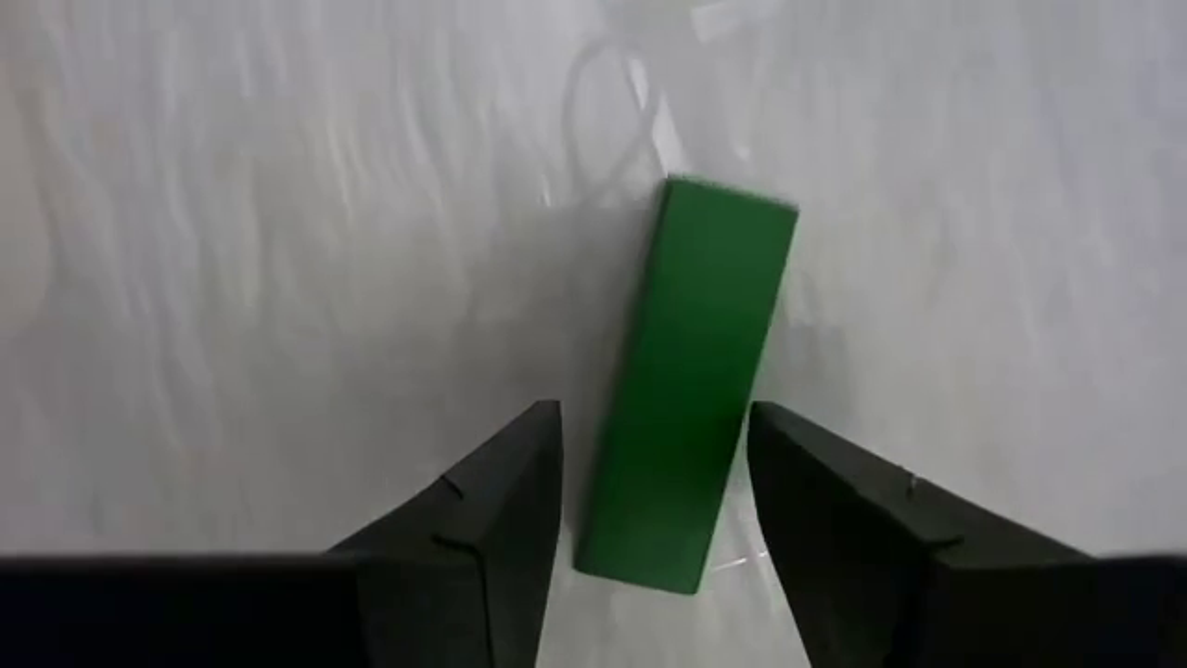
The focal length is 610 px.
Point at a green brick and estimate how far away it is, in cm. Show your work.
Location: (724, 231)
Edges: (634, 581), (733, 192)
Size in pixels = sqrt((733 - 634)^2 + (581 - 192)^2) = 401 px
True size ≈ 7.7 cm
Distance from the camera = focal length * true size / size in pixels = 610 * 7.7 / 401 = 11.7 cm
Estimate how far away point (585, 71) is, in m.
0.122
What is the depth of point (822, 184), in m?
0.126
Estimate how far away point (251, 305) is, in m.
0.124
